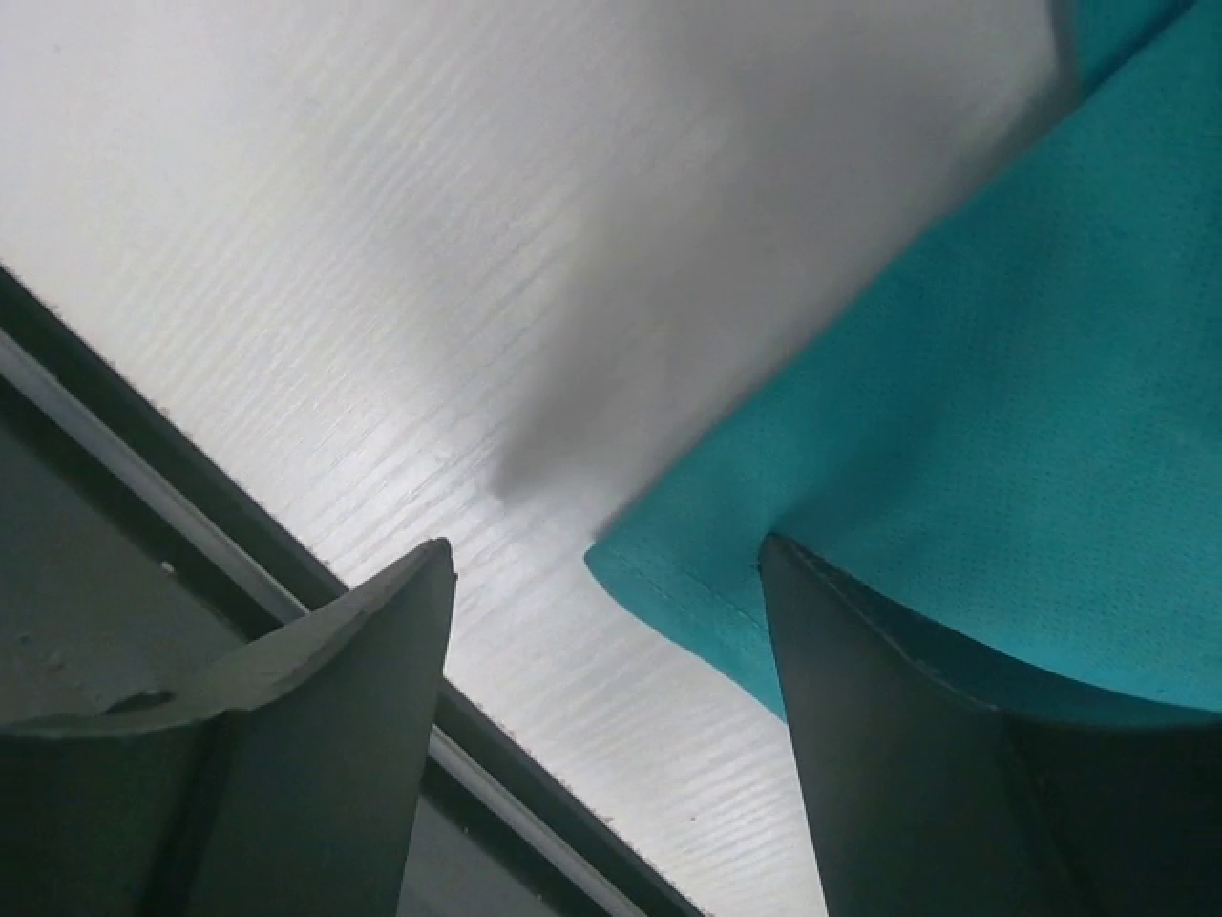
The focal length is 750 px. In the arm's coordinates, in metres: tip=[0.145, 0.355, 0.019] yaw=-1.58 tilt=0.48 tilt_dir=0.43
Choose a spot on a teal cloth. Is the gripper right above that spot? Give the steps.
Teal cloth: at (917, 440)
Spot straight below the gripper: (612, 542)
Offset right in the image ~ 0.055 m
Offset up in the image ~ 0.029 m
Image right, in the arm's axes = (cos(yaw), sin(yaw)) = (cos(-1.58), sin(-1.58)) = (-0.009, -1.000)
Image up, in the arm's axes = (-sin(yaw), cos(yaw)) = (1.000, -0.009)
Move = offset right * image right + offset up * image up = 0.055 * (-0.009, -1.000) + 0.029 * (1.000, -0.009) = (0.029, -0.055) m
New position = tip + move = (0.145, 0.355) + (0.029, -0.055) = (0.174, 0.300) m
Distance to move = sqrt(0.029**2 + (-0.055)**2) = 0.062 m
Lined up (within 0.02 m)? 0.062 >= 0.02, so no
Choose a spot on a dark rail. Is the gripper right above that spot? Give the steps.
Dark rail: at (231, 554)
Spot straight below the gripper: (612, 542)
Offset right in the image ~ -0.098 m
Offset up in the image ~ -0.018 m
Image right, in the arm's axes = (cos(yaw), sin(yaw)) = (cos(-1.58), sin(-1.58)) = (-0.009, -1.000)
Image up, in the arm's axes = (-sin(yaw), cos(yaw)) = (1.000, -0.009)
Move = offset right * image right + offset up * image up = -0.098 * (-0.009, -1.000) + (-0.018) * (1.000, -0.009) = (-0.017, 0.098) m
New position = tip + move = (0.145, 0.355) + (-0.017, 0.098) = (0.128, 0.453) m
Distance to move = sqrt((-0.017)**2 + 0.098**2) = 0.099 m
Lined up (within 0.02 m)? 0.099 >= 0.02, so no
